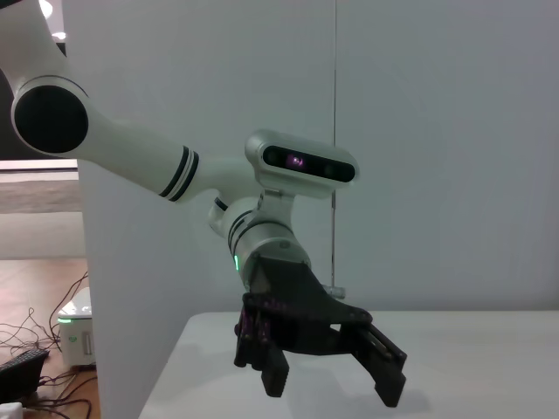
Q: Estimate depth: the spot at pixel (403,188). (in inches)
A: The depth is 31.8 inches.
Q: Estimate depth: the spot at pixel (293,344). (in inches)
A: The depth is 15.6 inches.
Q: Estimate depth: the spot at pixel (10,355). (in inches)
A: The depth is 97.2 inches.
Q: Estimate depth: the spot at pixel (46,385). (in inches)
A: The depth is 86.7 inches.
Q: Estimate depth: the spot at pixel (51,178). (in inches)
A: The depth is 238.9 inches.
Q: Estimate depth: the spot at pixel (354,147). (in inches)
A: The depth is 31.3 inches.
